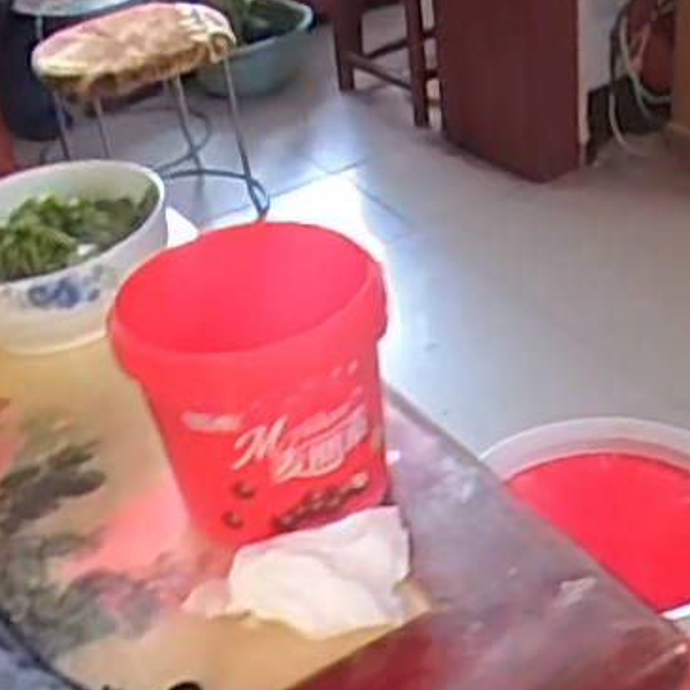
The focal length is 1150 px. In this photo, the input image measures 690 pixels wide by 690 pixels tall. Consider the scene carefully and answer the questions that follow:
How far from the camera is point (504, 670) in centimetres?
49.4

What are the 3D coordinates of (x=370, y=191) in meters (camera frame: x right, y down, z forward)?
(0.043, -0.270, 2.073)

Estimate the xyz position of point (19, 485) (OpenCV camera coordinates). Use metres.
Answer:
(-0.191, 0.082, 0.661)

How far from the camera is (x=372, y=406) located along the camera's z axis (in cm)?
55.6

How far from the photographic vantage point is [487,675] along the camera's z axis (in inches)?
19.42

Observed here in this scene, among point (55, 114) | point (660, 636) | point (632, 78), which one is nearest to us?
point (660, 636)

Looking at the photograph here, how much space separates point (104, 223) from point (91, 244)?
0.04m

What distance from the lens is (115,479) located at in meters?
0.66

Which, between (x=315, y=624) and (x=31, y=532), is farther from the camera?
(x=31, y=532)

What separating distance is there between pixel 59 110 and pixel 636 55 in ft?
3.70

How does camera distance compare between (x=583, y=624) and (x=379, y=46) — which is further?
(x=379, y=46)

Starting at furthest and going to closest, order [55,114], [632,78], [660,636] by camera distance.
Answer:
1. [55,114]
2. [632,78]
3. [660,636]

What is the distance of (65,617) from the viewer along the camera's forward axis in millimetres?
557

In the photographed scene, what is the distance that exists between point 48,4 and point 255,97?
1.485 ft

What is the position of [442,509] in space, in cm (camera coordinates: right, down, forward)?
(4.9, 8.4, 58.5)

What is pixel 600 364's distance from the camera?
5.240 ft

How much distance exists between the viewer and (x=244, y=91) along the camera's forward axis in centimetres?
234.7

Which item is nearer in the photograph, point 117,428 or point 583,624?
point 583,624

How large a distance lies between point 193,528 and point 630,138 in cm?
152.4

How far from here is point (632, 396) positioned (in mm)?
1595

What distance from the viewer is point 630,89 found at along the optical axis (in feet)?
6.30

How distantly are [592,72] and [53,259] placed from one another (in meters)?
1.32

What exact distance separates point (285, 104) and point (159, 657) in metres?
2.02
